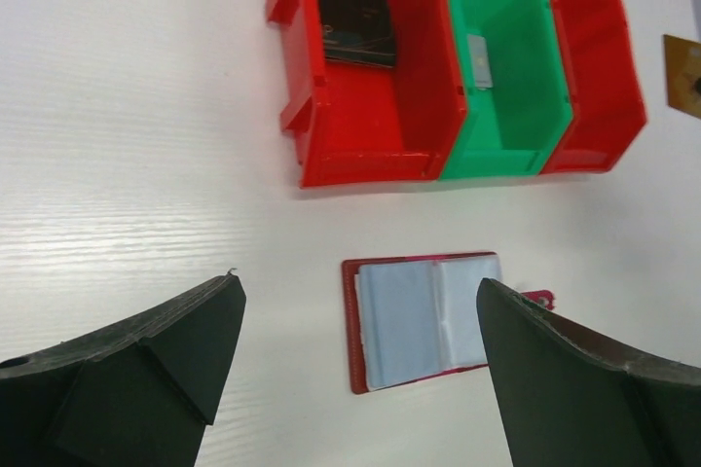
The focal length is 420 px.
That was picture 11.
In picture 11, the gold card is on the right.
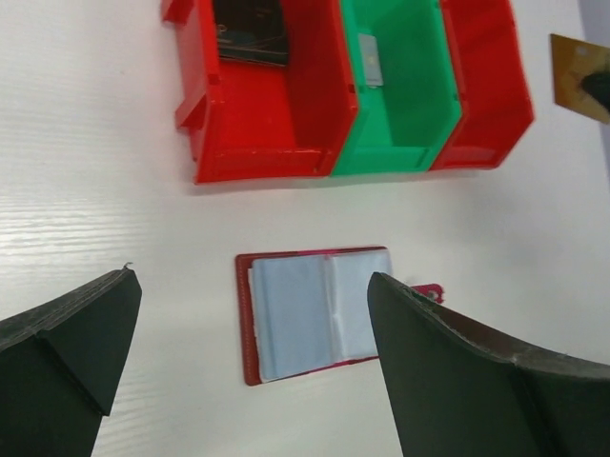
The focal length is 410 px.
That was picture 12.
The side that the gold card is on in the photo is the right.
